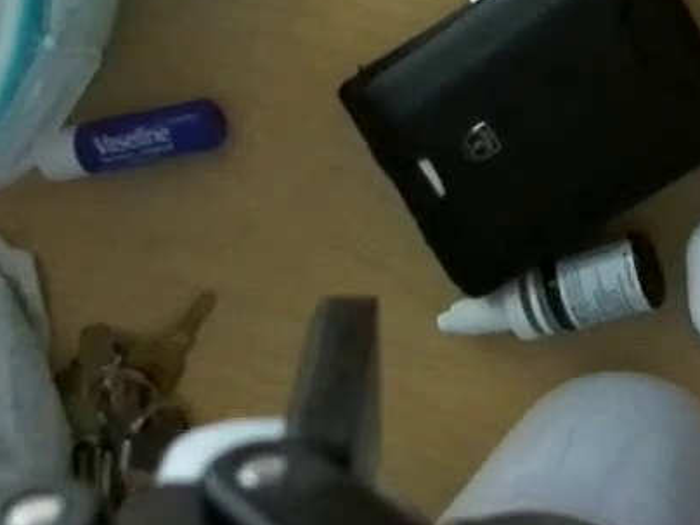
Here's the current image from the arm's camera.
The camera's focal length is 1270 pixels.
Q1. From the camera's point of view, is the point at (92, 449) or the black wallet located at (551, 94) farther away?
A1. point at (92, 449)

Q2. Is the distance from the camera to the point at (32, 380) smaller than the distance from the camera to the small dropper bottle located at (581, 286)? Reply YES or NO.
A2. NO

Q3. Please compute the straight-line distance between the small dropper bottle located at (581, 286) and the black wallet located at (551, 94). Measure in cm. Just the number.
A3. 6.3

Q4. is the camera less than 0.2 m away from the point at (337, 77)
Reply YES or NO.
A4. NO

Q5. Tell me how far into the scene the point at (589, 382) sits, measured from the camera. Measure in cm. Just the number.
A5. 41.5

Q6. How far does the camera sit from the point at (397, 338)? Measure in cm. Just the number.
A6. 45.3

